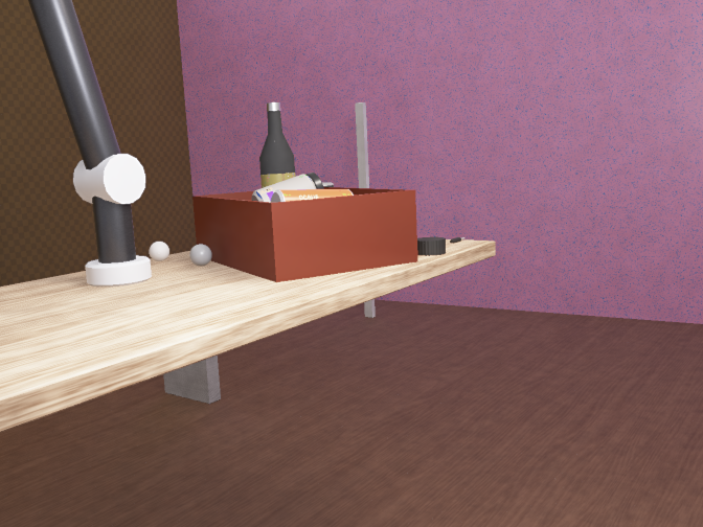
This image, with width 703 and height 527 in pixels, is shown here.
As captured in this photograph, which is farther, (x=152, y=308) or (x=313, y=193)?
(x=313, y=193)

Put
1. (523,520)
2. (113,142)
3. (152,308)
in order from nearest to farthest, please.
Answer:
(152,308), (113,142), (523,520)

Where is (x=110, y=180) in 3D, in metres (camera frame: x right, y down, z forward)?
(-0.370, -0.128, 1.052)

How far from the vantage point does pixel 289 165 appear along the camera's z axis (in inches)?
59.01

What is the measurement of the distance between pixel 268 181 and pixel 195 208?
0.21 m

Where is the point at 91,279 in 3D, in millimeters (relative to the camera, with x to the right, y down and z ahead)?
(-411, 26, 1083)

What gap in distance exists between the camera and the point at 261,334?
2.749 ft

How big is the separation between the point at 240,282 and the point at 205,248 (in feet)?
0.65

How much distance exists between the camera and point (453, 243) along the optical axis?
1373mm

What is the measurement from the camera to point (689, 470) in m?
2.30

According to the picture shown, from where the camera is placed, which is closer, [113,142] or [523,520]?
[113,142]

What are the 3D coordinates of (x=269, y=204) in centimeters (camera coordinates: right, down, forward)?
(-12.2, -8.8, 103.4)

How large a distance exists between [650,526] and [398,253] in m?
1.33

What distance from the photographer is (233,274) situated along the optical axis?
3.736 feet

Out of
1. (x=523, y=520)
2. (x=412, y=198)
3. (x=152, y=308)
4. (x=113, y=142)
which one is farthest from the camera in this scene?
(x=523, y=520)

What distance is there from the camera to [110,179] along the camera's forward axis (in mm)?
1052

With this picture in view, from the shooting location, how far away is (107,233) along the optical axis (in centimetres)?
108.3

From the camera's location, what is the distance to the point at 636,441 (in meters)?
2.52

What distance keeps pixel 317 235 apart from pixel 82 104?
15.98 inches

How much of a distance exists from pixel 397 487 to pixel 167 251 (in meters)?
1.28

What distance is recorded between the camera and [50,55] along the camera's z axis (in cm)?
100.6

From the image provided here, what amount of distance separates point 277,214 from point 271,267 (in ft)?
0.27

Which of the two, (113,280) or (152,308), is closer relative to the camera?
(152,308)
